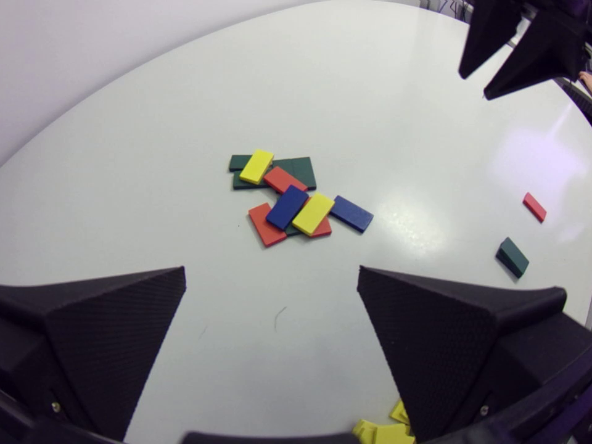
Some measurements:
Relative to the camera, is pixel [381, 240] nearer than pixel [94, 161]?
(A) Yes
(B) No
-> A
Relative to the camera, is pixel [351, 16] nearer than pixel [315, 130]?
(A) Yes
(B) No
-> B
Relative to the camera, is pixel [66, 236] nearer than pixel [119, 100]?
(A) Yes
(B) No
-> A
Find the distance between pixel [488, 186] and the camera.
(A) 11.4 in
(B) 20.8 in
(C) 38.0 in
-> A
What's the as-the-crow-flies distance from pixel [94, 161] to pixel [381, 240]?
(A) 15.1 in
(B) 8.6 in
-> A
